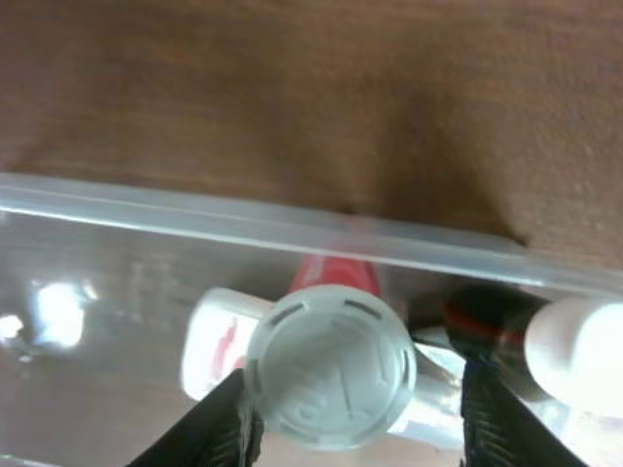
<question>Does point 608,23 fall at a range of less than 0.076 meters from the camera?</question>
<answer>No</answer>
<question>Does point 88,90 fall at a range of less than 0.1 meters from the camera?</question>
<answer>No</answer>
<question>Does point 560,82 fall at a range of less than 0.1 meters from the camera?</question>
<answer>No</answer>
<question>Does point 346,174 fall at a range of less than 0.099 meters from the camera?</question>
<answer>No</answer>
